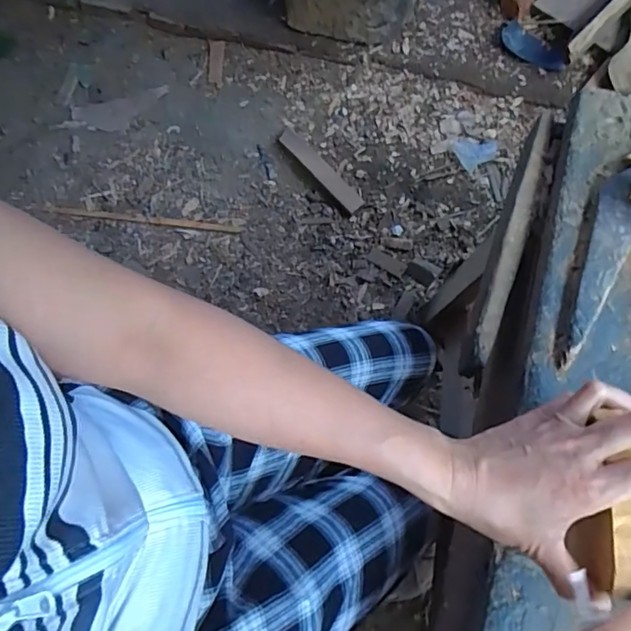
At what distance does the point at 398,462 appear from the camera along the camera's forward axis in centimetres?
33.1

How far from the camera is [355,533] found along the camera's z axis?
0.515 m

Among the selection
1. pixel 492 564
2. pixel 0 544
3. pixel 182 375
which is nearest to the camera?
pixel 0 544

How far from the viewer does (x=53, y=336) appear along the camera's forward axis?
27.0 cm

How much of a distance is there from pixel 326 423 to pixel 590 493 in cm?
16.3

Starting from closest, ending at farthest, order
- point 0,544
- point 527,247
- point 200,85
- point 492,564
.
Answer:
1. point 0,544
2. point 492,564
3. point 527,247
4. point 200,85

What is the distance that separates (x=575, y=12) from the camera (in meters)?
1.288

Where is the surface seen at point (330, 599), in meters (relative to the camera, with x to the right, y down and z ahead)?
(0.018, 0.251, 0.491)

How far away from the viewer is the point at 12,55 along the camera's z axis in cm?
146.7

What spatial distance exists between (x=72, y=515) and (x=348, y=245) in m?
1.016

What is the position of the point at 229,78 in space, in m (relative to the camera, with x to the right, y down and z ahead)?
(-0.225, -0.651, 1.356)

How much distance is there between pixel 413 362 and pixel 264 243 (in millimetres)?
708

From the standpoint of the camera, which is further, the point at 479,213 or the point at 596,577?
the point at 479,213

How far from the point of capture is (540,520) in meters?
0.318

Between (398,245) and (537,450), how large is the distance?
35.86 inches

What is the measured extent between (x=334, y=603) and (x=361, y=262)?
818 mm

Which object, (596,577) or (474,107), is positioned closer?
(596,577)

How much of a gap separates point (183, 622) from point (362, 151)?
1.103 metres

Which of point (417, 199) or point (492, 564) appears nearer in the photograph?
point (492, 564)

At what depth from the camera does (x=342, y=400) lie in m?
0.333

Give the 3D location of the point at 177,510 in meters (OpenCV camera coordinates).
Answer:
(-0.099, 0.142, 0.409)

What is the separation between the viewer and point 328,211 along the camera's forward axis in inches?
49.12

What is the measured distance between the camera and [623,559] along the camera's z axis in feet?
1.014
